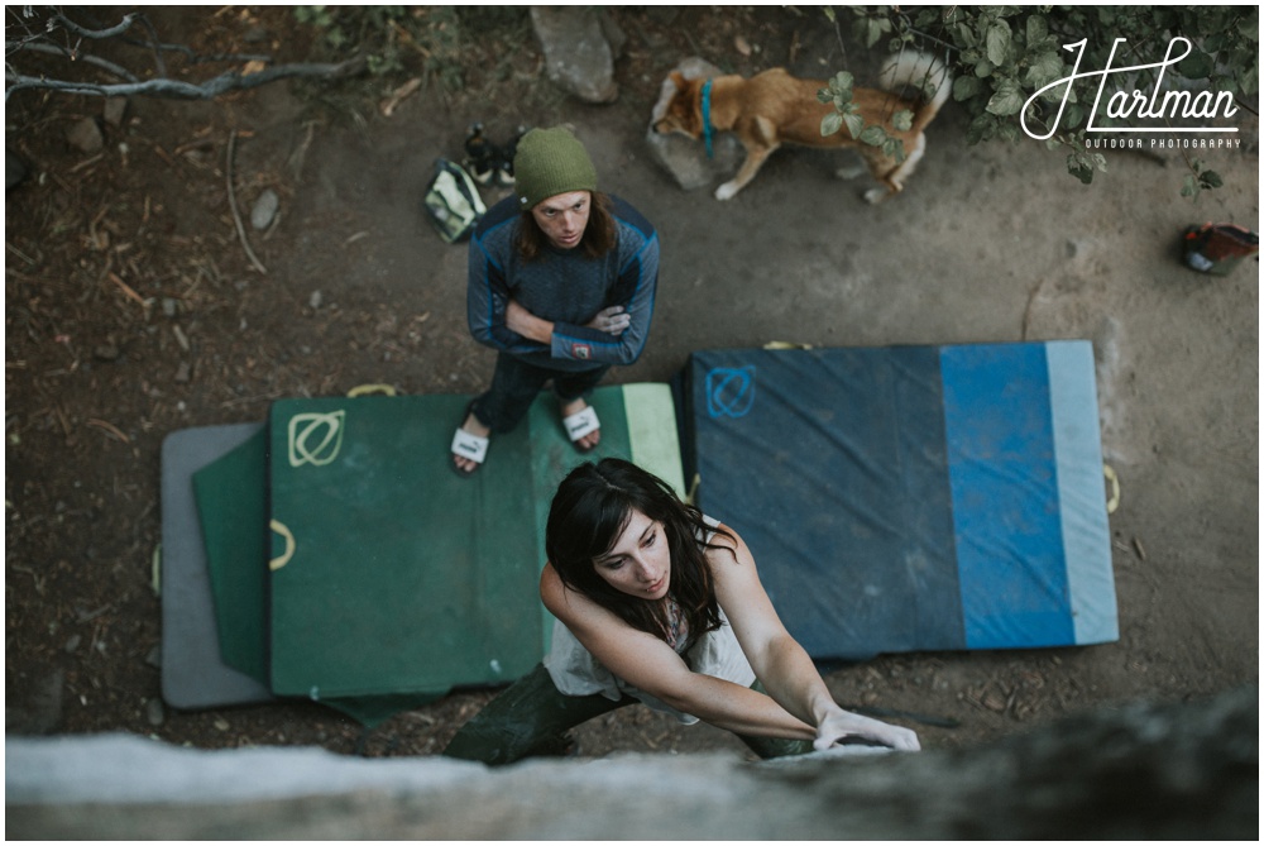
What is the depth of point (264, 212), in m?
4.00
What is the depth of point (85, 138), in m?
3.98
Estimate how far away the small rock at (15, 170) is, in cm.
388.5
